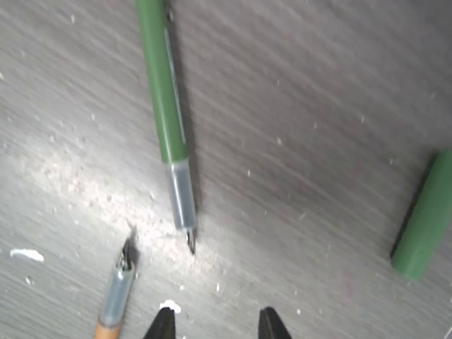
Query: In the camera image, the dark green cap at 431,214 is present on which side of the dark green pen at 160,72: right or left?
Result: Right
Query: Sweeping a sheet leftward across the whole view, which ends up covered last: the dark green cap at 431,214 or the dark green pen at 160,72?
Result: The dark green pen
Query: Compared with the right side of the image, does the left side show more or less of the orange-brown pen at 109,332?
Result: More
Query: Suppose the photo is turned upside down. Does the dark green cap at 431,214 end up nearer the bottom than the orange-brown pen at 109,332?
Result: Yes
